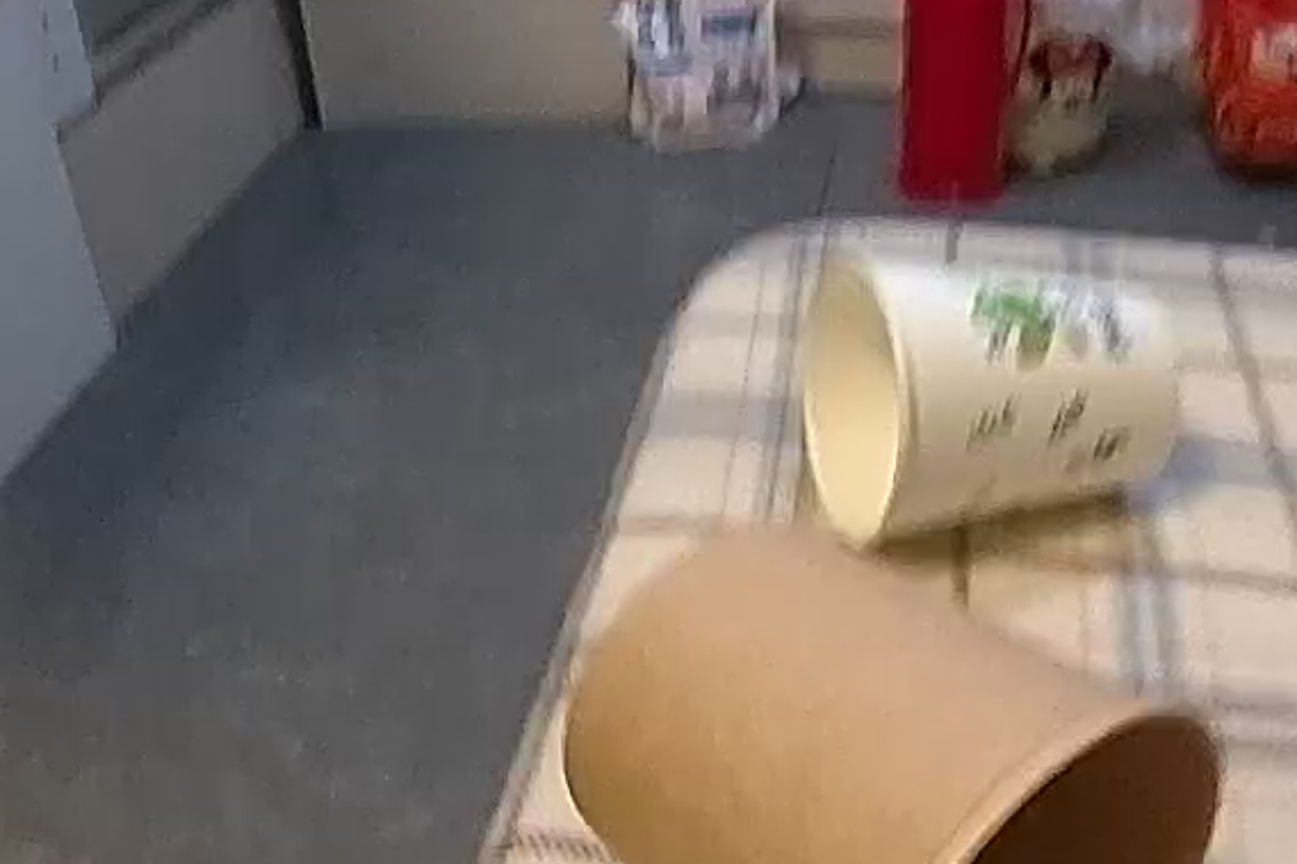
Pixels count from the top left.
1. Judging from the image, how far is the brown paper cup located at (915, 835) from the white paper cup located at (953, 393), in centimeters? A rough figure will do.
15cm
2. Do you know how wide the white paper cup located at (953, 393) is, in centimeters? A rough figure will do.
6cm
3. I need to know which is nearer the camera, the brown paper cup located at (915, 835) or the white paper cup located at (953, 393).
the brown paper cup
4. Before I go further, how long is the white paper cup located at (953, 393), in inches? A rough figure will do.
4in
